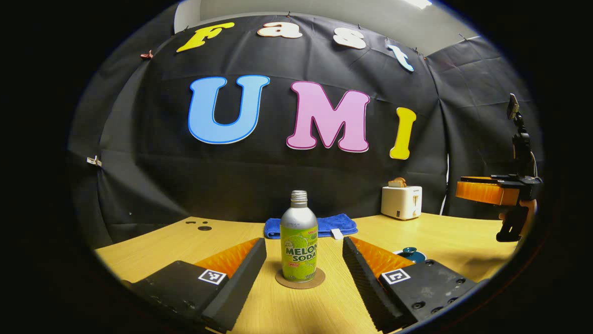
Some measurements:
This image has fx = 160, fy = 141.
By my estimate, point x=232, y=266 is 3.4 inches from the camera.
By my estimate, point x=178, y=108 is 17.8 inches from the camera.
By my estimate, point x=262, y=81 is 19.3 inches from the camera.
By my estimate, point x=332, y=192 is 22.3 inches from the camera.
